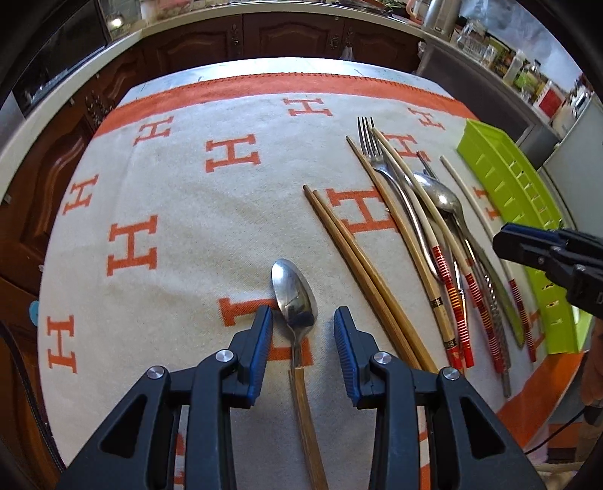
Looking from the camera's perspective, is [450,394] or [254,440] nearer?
[450,394]

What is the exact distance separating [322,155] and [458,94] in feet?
2.73

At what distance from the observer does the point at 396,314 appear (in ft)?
0.43

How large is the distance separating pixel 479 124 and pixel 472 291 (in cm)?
23.0

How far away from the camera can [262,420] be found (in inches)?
4.03

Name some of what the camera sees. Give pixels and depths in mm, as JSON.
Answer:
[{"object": "wooden handle", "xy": [304, 414], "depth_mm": 105}]

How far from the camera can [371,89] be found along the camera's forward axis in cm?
26.3

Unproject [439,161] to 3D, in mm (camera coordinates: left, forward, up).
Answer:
(-154, 207, 104)

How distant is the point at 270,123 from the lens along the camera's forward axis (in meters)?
0.20

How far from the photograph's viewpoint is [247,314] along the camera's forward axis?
12.7 cm

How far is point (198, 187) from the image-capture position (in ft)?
0.53

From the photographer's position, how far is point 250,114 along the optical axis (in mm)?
206

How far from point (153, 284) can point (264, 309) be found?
0.08m

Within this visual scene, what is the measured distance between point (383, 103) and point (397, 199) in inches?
6.99

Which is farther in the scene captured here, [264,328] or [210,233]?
[210,233]

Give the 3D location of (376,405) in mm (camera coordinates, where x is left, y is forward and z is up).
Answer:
(-27, 67, -53)

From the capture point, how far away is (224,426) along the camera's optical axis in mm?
50

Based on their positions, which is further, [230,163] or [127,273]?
[230,163]
